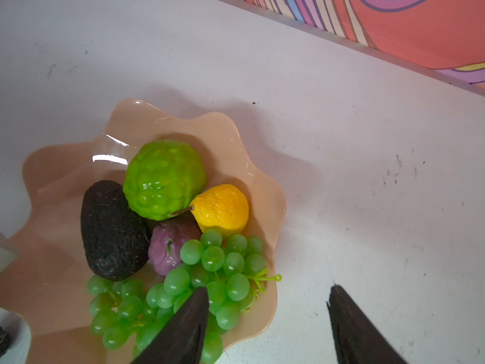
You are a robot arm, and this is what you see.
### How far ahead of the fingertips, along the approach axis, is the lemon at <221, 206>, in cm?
about 9.6 cm

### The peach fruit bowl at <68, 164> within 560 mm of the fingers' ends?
yes

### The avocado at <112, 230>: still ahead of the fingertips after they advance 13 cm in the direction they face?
no

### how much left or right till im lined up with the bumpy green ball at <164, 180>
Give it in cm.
8.9 cm left

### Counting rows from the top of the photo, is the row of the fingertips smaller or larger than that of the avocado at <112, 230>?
larger

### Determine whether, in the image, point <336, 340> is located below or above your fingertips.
below

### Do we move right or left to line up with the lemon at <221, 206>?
left

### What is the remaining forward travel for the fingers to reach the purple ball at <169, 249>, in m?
about 0.077 m

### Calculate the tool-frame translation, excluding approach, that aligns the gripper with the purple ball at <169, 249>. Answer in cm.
8.8 cm left; 4.6 cm down

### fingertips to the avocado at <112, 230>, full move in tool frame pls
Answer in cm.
13.9 cm left; 3.2 cm down; 8.5 cm forward

